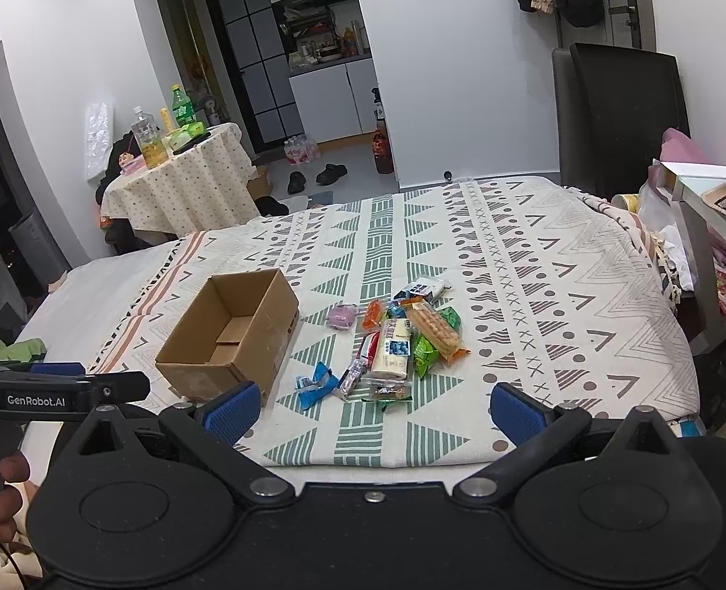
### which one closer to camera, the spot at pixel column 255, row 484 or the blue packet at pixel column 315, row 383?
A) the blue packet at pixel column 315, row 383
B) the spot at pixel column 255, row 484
B) the spot at pixel column 255, row 484

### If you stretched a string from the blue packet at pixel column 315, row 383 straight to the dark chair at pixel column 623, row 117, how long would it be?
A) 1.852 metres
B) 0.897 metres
B) 0.897 metres

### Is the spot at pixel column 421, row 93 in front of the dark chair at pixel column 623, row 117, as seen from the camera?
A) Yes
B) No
B) No

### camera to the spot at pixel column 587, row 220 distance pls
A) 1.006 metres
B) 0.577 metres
B) 0.577 metres

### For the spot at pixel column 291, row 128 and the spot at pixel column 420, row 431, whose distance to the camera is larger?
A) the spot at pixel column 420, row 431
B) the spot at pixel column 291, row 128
B) the spot at pixel column 291, row 128

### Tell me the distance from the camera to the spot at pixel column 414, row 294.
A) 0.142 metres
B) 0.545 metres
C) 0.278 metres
B) 0.545 metres

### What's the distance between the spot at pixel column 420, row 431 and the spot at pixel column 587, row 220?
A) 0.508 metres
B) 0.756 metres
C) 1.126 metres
A) 0.508 metres

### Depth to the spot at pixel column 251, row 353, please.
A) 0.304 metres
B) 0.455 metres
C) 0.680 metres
B) 0.455 metres

